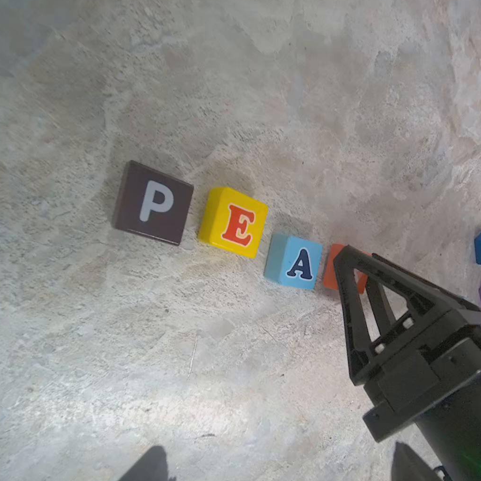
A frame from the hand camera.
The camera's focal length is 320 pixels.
Is the block located at column 294, row 267 still farther away than 60 millimeters along the line the tool tip is pointing? yes
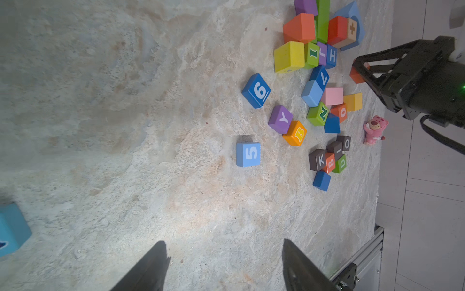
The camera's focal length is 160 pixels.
Is the plain pink block still farther away than 140 millimeters along the line the tool tip is pointing? yes
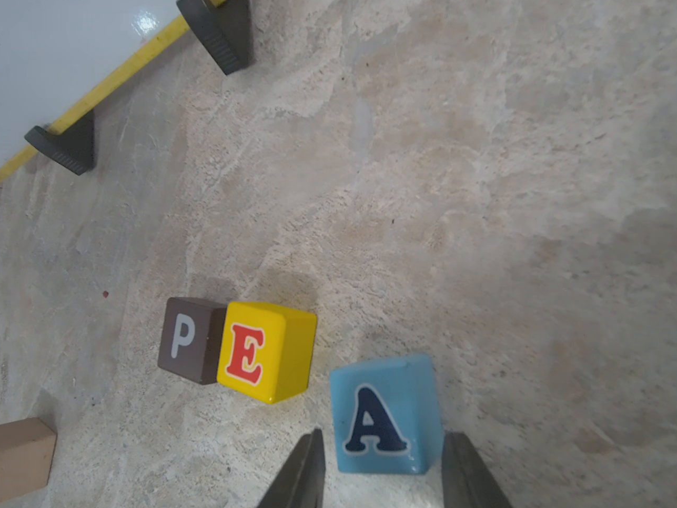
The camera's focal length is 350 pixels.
Is the tan block still farther away than 28 millimeters along the line the tool tip is pointing? yes
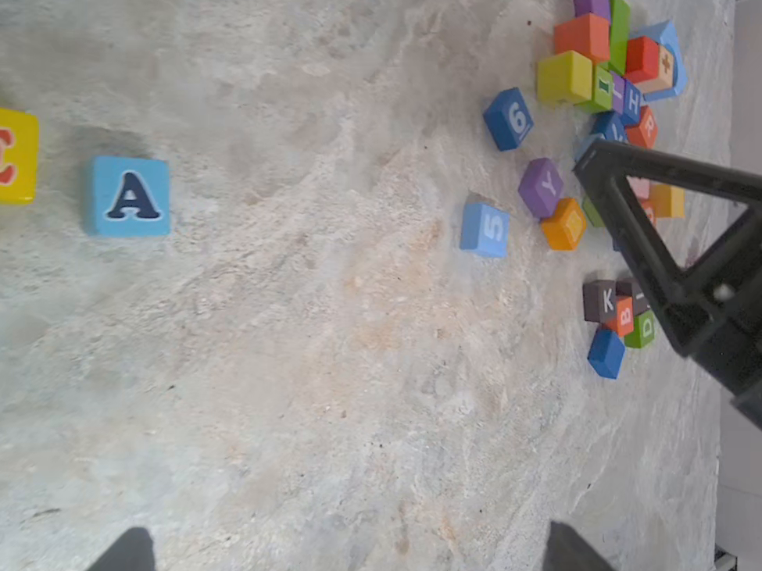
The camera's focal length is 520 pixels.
Is the cube located at column 128, row 198 still farther away than 51 millimeters along the line the tool tip is pointing? yes
